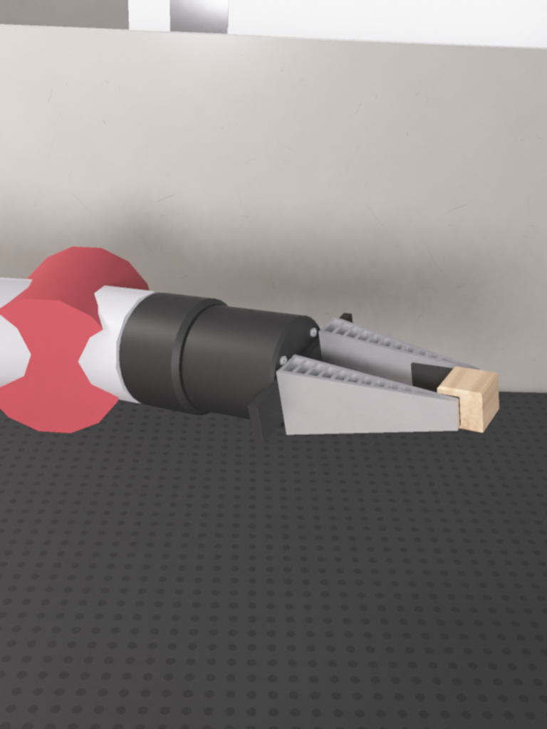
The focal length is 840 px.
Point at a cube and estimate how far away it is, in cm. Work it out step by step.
Pixel: (473, 396)
Edge pixels: (463, 428), (472, 369)
Span in pixels = sqrt((472 - 463)^2 + (428 - 369)^2) = 60 px
Real span ≈ 3.0 cm
Distance from the camera = focal length * real span / span in pixels = 840 * 3.0 / 60 = 42.0 cm
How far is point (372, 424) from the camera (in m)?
0.426
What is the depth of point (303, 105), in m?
0.898
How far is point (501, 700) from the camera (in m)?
0.601
